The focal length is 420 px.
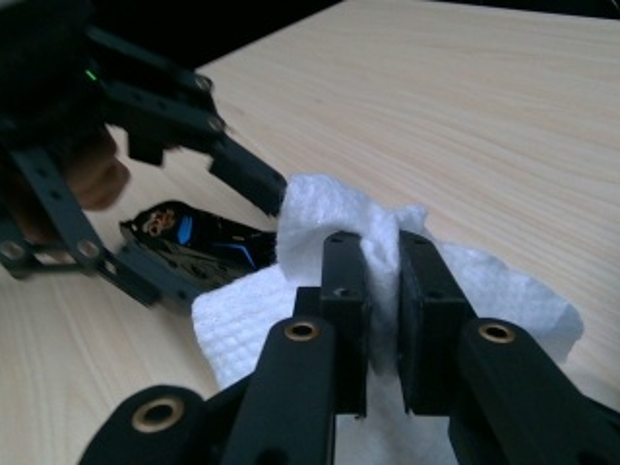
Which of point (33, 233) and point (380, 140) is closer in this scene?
point (33, 233)

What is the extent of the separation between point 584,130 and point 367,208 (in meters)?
0.248

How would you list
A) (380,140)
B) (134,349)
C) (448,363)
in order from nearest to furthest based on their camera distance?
(448,363)
(134,349)
(380,140)

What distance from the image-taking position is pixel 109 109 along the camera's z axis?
180 mm

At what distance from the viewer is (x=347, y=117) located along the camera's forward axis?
0.367 metres

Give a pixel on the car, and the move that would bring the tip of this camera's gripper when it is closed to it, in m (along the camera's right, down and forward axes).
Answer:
(198, 237), offset (-0.064, -0.004, 0.077)

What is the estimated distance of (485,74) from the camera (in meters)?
0.365

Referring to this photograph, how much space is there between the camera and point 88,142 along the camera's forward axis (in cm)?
19.7

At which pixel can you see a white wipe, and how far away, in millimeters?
(340, 206), 103 millimeters

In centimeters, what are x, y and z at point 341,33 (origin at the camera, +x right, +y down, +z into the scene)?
(4.1, -25.0, 52.7)

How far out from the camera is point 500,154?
280mm

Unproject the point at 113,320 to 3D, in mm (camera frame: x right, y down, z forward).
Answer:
(-116, 52, 255)

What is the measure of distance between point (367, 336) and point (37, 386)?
22.9 cm

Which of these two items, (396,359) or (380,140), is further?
(380,140)

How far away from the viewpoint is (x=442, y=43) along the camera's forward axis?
0.434 meters

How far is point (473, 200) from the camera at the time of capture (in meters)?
0.254

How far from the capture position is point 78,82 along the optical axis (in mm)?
174

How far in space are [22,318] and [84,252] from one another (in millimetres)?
167

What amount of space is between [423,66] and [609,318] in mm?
302
